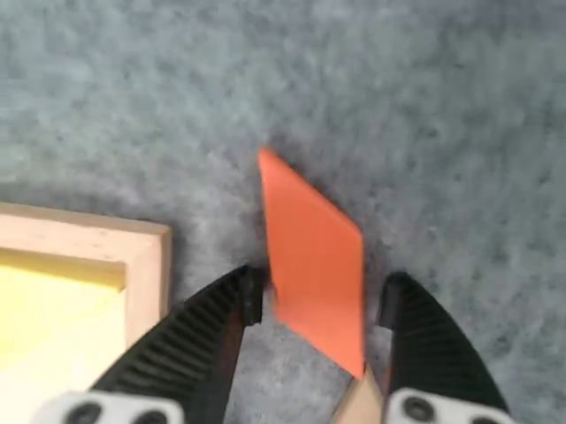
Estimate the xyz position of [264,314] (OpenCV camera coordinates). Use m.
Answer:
(-0.004, 0.033, 0.124)

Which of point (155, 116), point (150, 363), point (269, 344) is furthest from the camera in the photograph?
point (269, 344)

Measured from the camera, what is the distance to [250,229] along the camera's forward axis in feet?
0.377

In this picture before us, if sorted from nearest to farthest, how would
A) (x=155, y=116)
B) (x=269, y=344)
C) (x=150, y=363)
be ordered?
(x=150, y=363) → (x=155, y=116) → (x=269, y=344)

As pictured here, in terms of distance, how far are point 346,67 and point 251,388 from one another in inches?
4.06

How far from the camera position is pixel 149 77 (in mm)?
103

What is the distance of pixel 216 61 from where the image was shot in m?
0.101

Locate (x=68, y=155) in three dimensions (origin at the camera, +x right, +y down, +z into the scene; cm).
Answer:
(-5.7, -1.4, 11.0)

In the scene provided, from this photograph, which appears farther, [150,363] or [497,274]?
[497,274]

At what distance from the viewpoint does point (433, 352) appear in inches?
3.46

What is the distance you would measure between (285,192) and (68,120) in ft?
0.200

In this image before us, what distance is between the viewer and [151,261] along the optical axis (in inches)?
4.32

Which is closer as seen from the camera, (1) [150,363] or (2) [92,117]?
(1) [150,363]

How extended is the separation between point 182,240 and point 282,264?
0.030m

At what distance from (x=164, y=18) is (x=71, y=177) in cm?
5.0

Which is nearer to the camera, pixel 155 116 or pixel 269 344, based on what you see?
pixel 155 116

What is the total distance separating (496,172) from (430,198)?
1.8 centimetres

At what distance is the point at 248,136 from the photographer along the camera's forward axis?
0.107 metres

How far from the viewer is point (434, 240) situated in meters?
0.114

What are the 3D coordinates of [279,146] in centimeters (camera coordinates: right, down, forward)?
(0.0, -1.6, 10.7)

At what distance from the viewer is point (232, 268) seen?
0.390 ft

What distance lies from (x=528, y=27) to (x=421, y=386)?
0.085 meters

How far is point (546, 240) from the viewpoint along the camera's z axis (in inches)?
4.41
